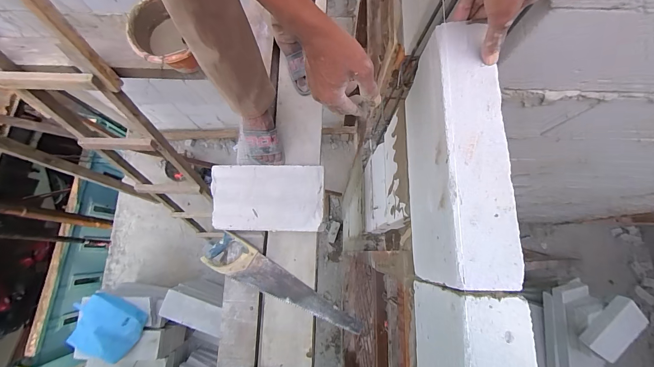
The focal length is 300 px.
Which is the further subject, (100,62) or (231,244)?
(100,62)

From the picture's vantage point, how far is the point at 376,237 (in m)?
1.146

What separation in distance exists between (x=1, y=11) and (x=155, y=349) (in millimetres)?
2369

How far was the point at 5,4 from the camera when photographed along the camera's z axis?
1.675 metres

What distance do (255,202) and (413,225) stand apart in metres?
0.534

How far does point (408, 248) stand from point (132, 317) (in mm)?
2440

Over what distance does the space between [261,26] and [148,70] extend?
507 mm

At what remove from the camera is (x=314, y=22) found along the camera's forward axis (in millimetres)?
359

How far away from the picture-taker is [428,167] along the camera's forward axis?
0.440 metres

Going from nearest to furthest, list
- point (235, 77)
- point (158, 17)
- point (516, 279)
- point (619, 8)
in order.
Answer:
point (516, 279) → point (619, 8) → point (235, 77) → point (158, 17)

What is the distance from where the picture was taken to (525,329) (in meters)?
0.323

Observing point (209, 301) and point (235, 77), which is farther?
point (209, 301)

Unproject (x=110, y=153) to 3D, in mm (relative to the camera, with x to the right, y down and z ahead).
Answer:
(-1244, -170, 1724)

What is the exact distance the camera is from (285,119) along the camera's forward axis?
103.1cm

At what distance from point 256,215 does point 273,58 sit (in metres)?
0.556

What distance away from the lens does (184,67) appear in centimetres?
107.3

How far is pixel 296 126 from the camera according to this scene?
3.365 ft

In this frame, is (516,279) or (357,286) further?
(357,286)

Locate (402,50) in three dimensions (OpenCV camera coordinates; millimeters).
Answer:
(158, -278, 624)

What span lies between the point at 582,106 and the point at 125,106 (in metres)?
1.589

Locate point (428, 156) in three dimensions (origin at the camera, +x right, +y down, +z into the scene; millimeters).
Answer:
(149, -39, 437)

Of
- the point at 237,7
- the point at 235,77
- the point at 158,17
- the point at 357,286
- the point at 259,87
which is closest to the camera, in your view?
the point at 237,7

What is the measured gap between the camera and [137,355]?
221.5cm
